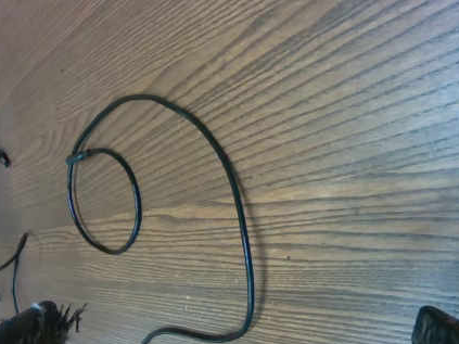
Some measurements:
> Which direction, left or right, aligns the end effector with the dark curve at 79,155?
Left.
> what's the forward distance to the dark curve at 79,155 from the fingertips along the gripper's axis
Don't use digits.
Thirty-one centimetres.
